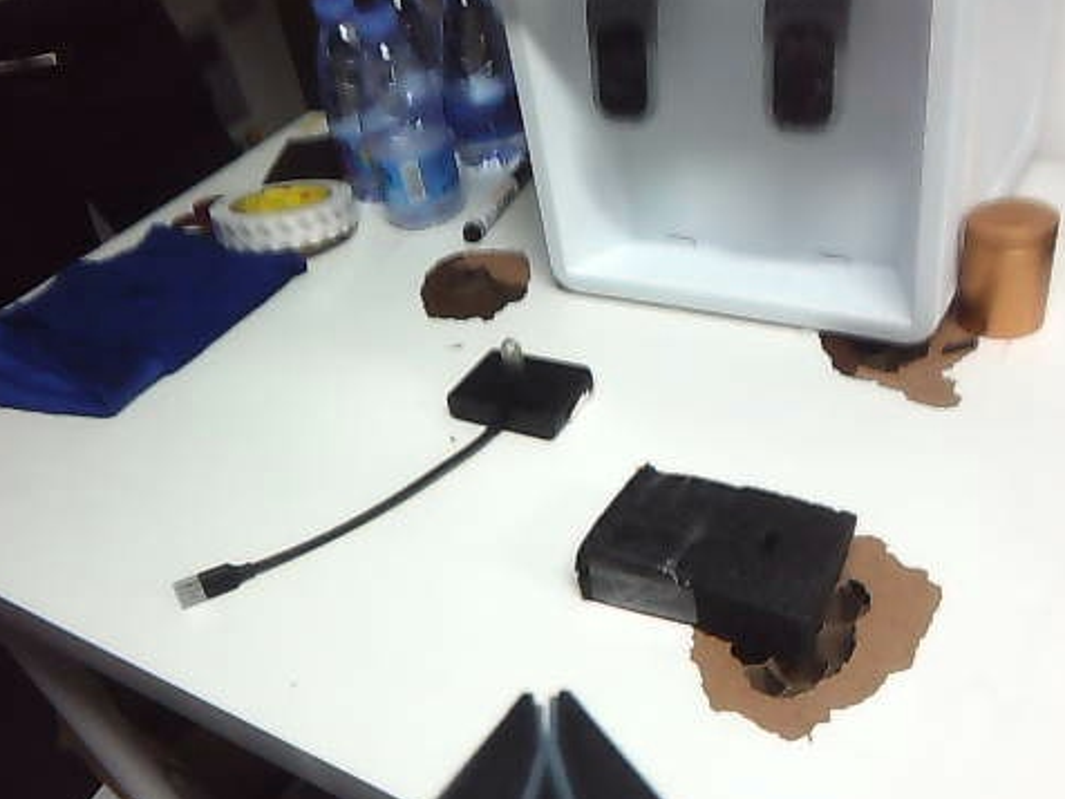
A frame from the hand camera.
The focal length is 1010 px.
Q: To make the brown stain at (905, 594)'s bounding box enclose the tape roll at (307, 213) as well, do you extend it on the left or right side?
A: left
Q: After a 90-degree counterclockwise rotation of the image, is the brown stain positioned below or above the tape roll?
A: above
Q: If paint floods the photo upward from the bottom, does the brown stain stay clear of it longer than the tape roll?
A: no
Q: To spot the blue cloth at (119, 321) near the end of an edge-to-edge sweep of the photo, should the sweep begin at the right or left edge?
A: right
